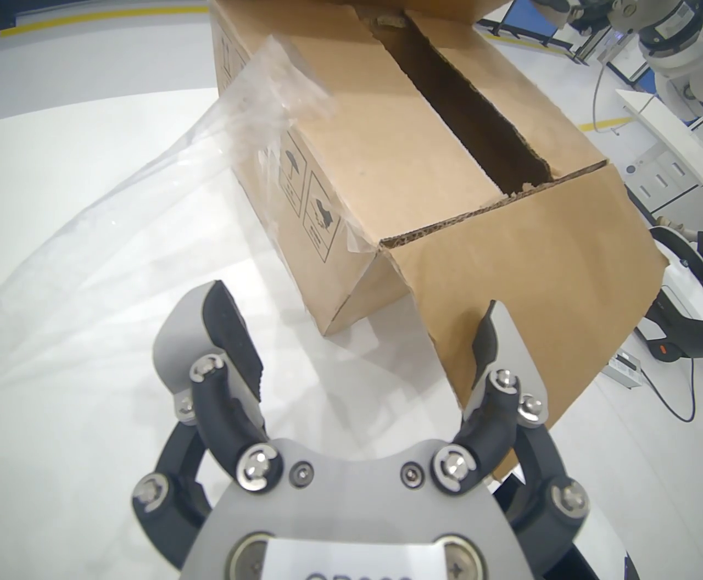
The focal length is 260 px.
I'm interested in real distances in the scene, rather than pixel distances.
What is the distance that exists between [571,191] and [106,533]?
16.29 inches

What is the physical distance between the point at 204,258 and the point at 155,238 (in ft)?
0.17

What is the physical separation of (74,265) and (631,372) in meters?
1.84

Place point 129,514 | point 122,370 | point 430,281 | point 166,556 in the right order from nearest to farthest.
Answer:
point 166,556 → point 430,281 → point 129,514 → point 122,370

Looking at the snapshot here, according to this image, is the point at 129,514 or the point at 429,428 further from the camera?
the point at 429,428

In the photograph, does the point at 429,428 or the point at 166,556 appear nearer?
the point at 166,556

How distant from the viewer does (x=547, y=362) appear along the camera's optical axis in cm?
13.4

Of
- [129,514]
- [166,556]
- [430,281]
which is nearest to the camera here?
[166,556]

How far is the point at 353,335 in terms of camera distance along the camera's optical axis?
0.27 meters

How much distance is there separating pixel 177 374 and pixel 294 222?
0.446 feet

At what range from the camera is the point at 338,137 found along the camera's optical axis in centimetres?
14.1

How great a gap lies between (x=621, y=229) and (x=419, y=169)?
19.7cm

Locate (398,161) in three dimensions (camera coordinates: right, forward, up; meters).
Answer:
(0.023, 0.148, 0.073)

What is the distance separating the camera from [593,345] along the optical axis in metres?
0.16

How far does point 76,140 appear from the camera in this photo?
266 mm

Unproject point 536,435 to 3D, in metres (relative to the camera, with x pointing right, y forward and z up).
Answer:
(0.054, 0.076, -0.044)

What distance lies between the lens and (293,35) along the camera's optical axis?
17.0cm

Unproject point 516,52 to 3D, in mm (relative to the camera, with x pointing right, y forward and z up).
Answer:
(1876, 2886, 2838)

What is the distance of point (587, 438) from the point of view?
1023 millimetres

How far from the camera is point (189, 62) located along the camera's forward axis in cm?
125.1

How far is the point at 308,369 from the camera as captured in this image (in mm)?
244

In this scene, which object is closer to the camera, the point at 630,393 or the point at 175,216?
the point at 175,216

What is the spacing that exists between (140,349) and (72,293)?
0.263 feet
